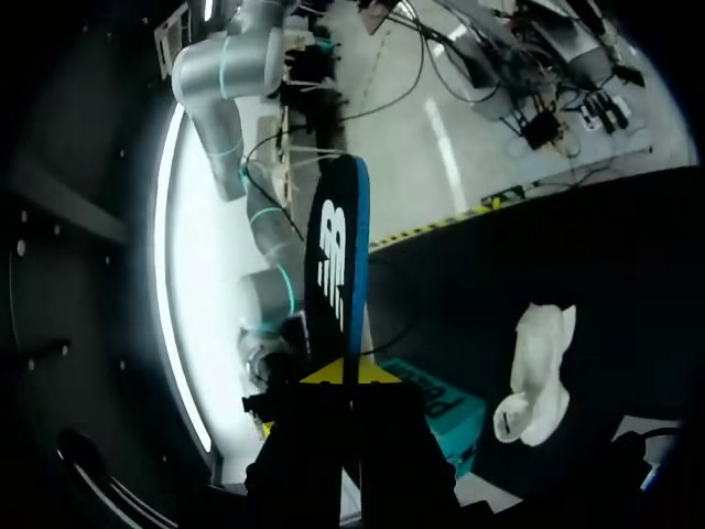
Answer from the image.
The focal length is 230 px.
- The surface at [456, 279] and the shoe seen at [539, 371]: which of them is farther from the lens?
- the surface at [456, 279]
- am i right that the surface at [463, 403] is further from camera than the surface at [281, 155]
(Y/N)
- N
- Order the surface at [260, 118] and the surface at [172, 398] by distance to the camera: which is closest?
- the surface at [172, 398]
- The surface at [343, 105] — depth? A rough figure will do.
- 2.6m
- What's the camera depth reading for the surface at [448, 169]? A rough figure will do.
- 1.3m
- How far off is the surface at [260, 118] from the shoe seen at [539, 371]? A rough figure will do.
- 4.2m
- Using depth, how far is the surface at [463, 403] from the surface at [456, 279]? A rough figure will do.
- 0.3m
